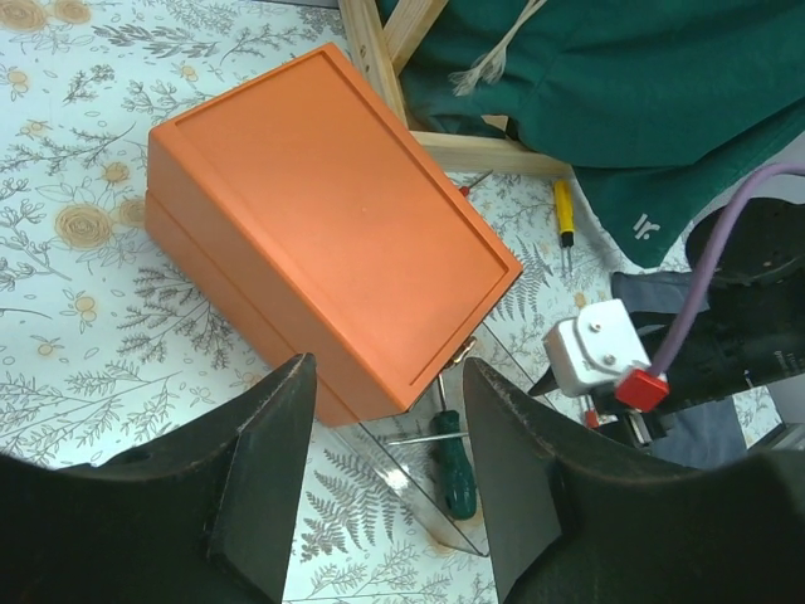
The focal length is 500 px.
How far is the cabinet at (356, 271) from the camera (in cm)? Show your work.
Real size: about 22.7 cm
Edges: (207, 100), (441, 368)
Size in the image = sqrt((441 - 207)^2 + (368 - 100)^2) = 356 px
Distance from the camera = focal length * real size / size in the image = 500 * 22.7 / 356 = 31.9 cm
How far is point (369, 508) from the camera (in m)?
0.432
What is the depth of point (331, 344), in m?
0.315
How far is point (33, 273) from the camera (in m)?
0.368
